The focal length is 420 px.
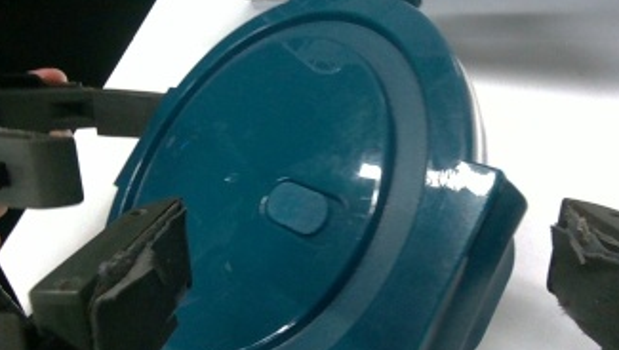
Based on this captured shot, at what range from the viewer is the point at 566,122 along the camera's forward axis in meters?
0.144

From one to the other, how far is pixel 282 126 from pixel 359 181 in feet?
0.122

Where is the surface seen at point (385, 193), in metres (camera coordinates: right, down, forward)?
(0.018, 0.004, 0.097)

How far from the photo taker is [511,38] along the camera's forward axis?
0.564 feet

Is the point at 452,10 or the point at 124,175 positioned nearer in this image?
the point at 124,175

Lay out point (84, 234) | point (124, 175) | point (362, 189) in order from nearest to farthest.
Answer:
point (362, 189), point (124, 175), point (84, 234)

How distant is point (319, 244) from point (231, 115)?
0.066 metres

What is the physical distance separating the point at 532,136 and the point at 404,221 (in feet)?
0.292

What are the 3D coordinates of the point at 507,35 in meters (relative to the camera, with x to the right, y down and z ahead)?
(0.084, -0.060, 0.174)

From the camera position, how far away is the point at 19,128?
200 mm

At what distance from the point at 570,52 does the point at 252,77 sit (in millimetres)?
120

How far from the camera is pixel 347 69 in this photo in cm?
12.1

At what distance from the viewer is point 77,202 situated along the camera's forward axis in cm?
13.9

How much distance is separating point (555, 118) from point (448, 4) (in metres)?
0.084

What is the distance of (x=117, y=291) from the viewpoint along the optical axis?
2.54 inches

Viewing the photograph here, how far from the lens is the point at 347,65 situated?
12.2 centimetres

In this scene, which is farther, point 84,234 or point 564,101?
point 84,234

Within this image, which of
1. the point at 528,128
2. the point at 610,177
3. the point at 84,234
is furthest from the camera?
the point at 84,234

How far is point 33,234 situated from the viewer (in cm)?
38.0

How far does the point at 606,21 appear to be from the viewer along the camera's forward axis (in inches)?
5.90

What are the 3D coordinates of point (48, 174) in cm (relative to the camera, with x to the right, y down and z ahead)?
(-8.0, 0.0, 13.1)

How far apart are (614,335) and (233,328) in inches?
3.31

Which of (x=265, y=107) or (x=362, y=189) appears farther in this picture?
(x=265, y=107)
